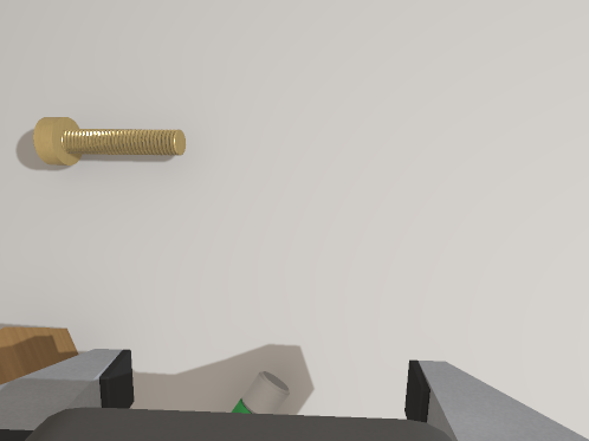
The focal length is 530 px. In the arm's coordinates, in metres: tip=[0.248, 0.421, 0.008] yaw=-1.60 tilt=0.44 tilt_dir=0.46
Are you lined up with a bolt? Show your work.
Bolt: at (72, 141)
Where the gripper would land: (306, 369)
Offset right in the image ≈ -0.095 m
Offset up in the image ≈ 0.085 m
Image right, in the arm's axes = (cos(yaw), sin(yaw)) = (cos(-1.60), sin(-1.60)) = (-0.029, -1.000)
Image up, in the arm's axes = (-sin(yaw), cos(yaw)) = (1.000, -0.029)
Move = offset right * image right + offset up * image up = -0.095 * (-0.029, -1.000) + 0.085 * (1.000, -0.029) = (0.088, 0.093) m
New position = tip + move = (0.248, 0.421) + (0.088, 0.093) = (0.336, 0.514) m
Distance to move = sqrt(0.088^2 + 0.093^2) = 0.128 m
Lined up (within 0.02 m)? 0.128 >= 0.02, so no
